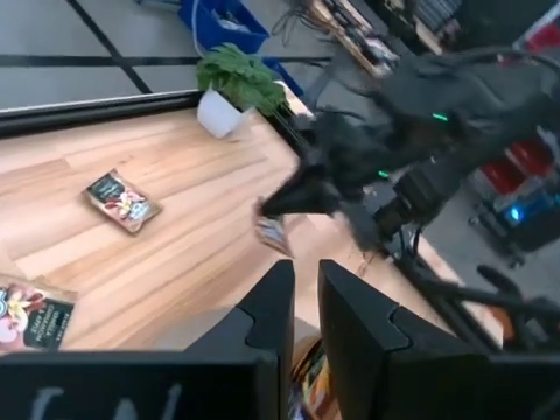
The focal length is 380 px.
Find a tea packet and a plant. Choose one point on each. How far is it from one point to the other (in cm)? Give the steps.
Tea packet: at (14, 319), depth ≈ 30.2 cm
Plant: at (231, 71), depth ≈ 53.5 cm
Offset in the image plane ≈ 32.3 cm
Depth offset = 53.5 − 30.2 = 23.3 cm
Distance = √(offset in the image plane² + depth offset²) = √(32.3² + 23.3²) = 39.8 cm
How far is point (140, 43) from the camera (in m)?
2.227
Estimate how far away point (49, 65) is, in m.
1.701
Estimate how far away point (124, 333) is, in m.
0.353
